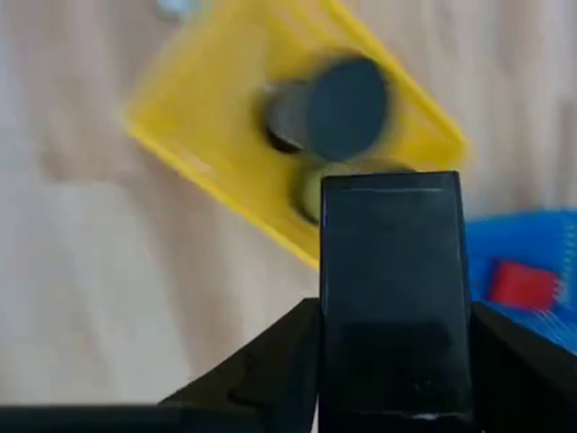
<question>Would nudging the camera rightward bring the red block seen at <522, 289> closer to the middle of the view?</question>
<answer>Yes</answer>
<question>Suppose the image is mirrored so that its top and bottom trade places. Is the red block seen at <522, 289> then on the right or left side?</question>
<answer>Right</answer>
